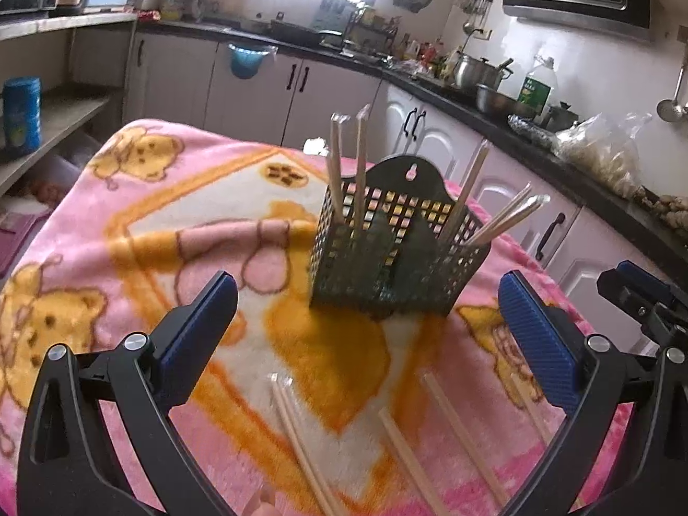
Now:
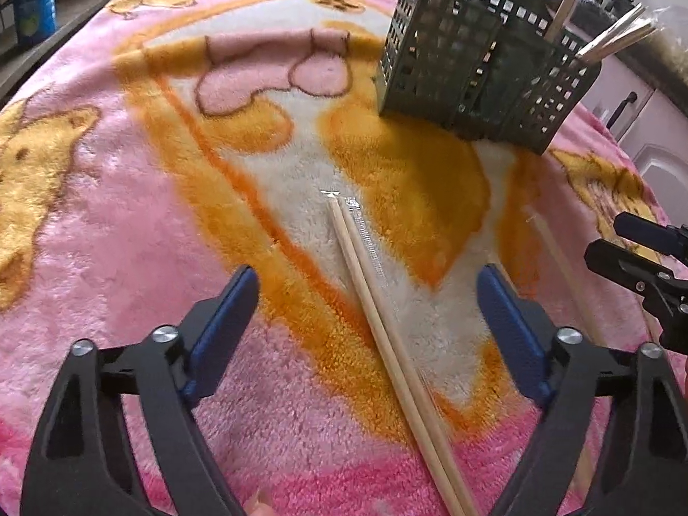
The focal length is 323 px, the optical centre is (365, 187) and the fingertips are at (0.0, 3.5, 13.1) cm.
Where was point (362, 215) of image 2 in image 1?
[292, 389]
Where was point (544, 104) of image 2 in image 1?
[442, 283]
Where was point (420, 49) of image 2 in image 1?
[338, 253]
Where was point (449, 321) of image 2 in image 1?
[349, 452]
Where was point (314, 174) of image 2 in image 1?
[261, 361]
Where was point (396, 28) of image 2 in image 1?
[318, 239]
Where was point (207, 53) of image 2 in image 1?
[179, 249]
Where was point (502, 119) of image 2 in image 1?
[407, 298]
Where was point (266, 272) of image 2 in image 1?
[234, 425]
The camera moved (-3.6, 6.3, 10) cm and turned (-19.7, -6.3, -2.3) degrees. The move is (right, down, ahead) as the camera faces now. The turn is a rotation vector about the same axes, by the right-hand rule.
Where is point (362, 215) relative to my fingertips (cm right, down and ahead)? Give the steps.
Match in image 1: (292, 389)
Lens distortion: too large to triangulate
Depth by eye ~ 17.1 cm
Right of the camera = (x - centre x) * depth / focal length = (362 - 365) * 17.1 / 323 = -0.2 cm
Down from the camera = (y - centre y) * depth / focal length = (215 - 187) * 17.1 / 323 = 1.5 cm
From the fingertips = (right, down, depth) - fingertips = (-0.2, 1.5, 17.1) - (0.0, 3.5, 13.1) = (-0.2, -2.0, 4.0) cm
Would closing now pinch that exact spot? no
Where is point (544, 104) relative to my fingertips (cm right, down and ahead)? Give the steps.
Match in image 1: (442, 283)
Lens distortion: too large to triangulate
Depth by eye ~ 24.6 cm
Right of the camera ~ 15.7 cm
Down from the camera ~ -7.3 cm
From the fingertips = (right, down, depth) - fingertips = (15.7, -7.3, 24.6) - (0.0, 3.5, 13.1) = (15.7, -10.8, 11.5) cm
Would closing now pinch that exact spot? no
